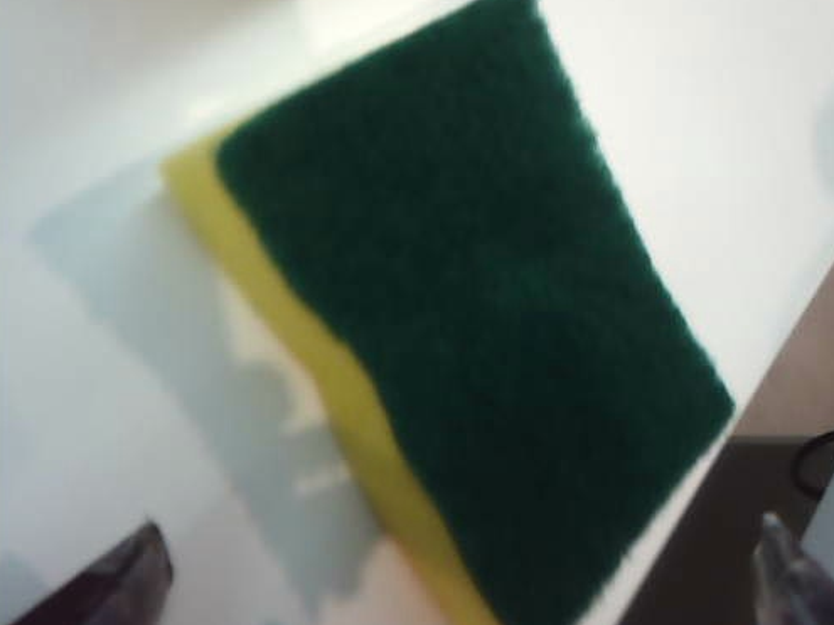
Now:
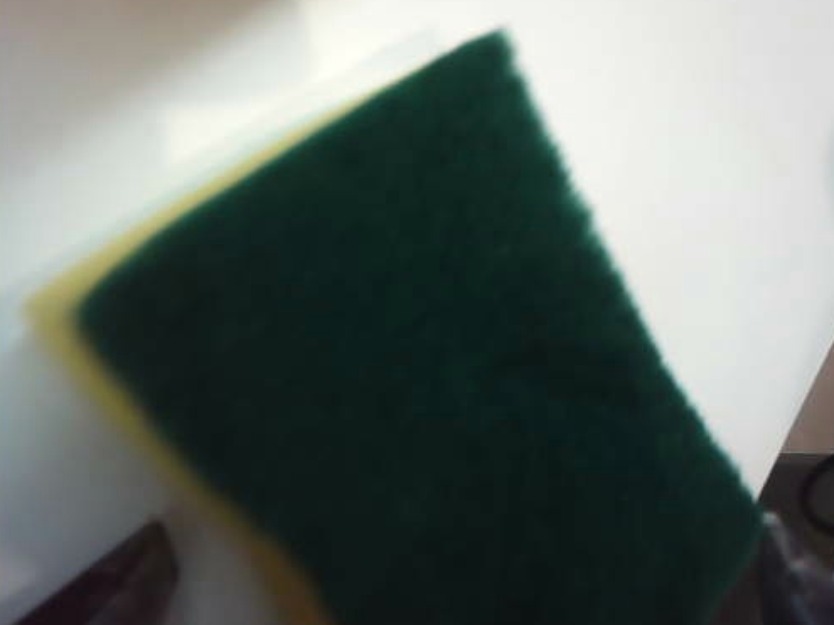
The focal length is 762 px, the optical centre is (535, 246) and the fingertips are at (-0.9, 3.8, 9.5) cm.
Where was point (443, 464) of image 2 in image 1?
[468, 320]
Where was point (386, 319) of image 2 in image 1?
[428, 196]
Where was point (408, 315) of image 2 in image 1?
[445, 196]
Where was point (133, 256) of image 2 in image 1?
[256, 119]
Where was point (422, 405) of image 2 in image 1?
[454, 270]
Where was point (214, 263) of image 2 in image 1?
[306, 134]
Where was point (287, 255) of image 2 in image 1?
[356, 137]
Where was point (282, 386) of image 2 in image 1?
[351, 235]
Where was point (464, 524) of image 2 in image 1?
[482, 371]
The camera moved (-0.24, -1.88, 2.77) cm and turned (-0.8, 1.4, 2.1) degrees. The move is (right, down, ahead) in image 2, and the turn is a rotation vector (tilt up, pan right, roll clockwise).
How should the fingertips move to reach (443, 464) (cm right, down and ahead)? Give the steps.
Same point in image 1: (468, 320)
Lens distortion: small
With the camera's turn undone = (468, 320) rotated by (0.8, -1.4, -2.1) degrees = (452, 312)
Disparity in y = 312 - 464 = -152 px
Pixels from centre = 312 - 246 = 66 px
Depth = (focal length * move down - pixels from centre * move ahead) / disparity = (762 * (-1.88) - 66 * 2.77) / (-152) = (-1432.56 - 182.82) / (-152) = -1615.38 / (-152) = 10.6 cm
Right of the camera = (x - centre x) * depth / focal length = (443 - 535) * 10.6 / 762 = -1.3 cm
Down from the camera = (y - centre y) * depth / focal length = (464 - 246) * 10.6 / 762 = 3.0 cm
Offset = (right, down, depth) - fingertips = (-1.3, 3.0, 10.6) - (-0.9, 3.8, 9.5) = (-0.4, -0.8, 1.1) cm
Would closing now pinch that exact spot? maybe
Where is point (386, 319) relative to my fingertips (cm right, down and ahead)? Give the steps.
Same point in image 1: (428, 196)
Lens distortion: small
With the camera's turn undone = (428, 196) rotated by (0.8, -1.4, -2.1) degrees = (407, 189)
Disparity in y = 189 - 319 = -130 px
Pixels from centre = 189 - 246 = -57 px
Depth = (focal length * move down - pixels from centre * move ahead) / disparity = (762 * (-1.88) - (-57) * 2.77) / (-130) = (-1432.56 - (-157.89)) / (-130) = -1274.67 / (-130) = 9.8 cm
Right of the camera = (x - centre x) * depth / focal length = (386 - 535) * 9.8 / 762 = -1.9 cm
Down from the camera = (y - centre y) * depth / focal length = (319 - 246) * 9.8 / 762 = 0.9 cm
Offset = (right, down, depth) - fingertips = (-1.9, 0.9, 9.8) - (-0.9, 3.8, 9.5) = (-1.0, -2.9, 0.3) cm
Would closing now pinch that exact spot? no
